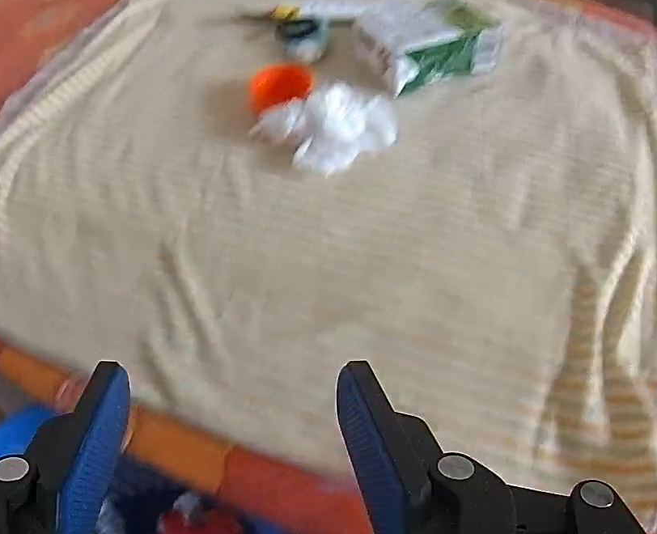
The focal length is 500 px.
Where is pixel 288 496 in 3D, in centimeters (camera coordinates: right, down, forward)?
(-1.5, 10.7, 21.4)

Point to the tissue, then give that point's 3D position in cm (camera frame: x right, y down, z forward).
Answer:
(337, 128), at (0.7, -8.5, 29.9)

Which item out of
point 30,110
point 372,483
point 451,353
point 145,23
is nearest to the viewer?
point 372,483

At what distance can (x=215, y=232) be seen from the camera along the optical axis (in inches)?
11.57

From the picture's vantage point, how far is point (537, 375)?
23.8cm

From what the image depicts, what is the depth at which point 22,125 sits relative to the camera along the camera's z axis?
1.193 feet

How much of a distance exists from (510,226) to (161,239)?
214mm

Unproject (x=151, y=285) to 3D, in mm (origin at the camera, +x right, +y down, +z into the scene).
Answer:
(-102, 11, 275)

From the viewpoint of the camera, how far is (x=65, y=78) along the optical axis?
1.318 feet

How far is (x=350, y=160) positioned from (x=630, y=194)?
0.662 ft

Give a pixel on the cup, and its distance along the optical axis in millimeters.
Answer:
(281, 84), 347 millimeters

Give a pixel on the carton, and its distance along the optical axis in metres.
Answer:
(430, 42), 0.338 metres

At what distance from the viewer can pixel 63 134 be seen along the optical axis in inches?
14.16

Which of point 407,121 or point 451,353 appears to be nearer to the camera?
point 451,353

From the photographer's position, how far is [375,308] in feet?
0.861

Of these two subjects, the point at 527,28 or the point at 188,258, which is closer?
the point at 188,258

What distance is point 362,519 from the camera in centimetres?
20.8

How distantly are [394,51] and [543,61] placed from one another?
15.9 cm

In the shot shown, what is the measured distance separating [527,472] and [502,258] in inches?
4.75

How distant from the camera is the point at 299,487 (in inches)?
8.51
